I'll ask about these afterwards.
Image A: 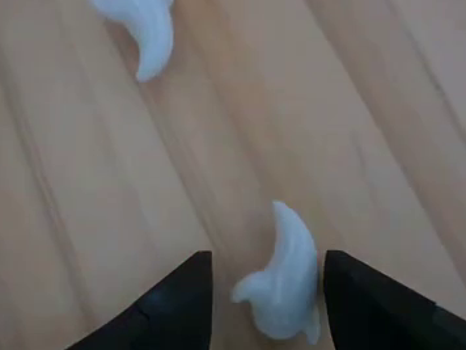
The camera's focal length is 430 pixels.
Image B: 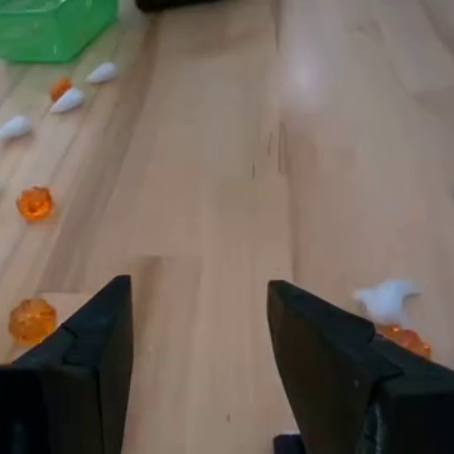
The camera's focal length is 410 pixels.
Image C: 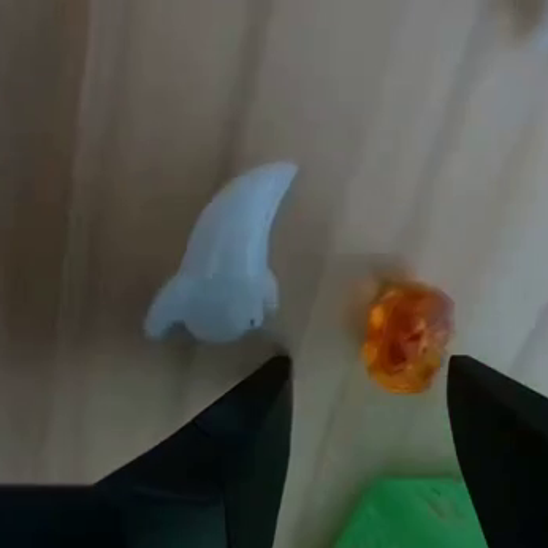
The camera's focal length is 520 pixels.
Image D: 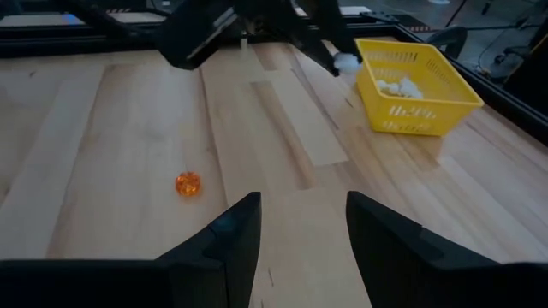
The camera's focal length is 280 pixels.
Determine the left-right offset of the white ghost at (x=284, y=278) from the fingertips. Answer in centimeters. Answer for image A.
0.3 right

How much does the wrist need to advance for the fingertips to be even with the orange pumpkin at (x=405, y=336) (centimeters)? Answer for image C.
0.6

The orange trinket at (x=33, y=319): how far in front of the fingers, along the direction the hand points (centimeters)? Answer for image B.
7.7

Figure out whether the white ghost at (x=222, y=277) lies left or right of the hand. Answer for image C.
left

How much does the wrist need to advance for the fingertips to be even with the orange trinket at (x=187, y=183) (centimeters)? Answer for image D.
13.1

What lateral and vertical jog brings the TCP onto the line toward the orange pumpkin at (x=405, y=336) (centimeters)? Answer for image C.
0.8 right / 0.6 up

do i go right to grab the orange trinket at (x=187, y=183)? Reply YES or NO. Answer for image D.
NO

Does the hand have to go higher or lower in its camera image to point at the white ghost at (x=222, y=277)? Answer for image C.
up

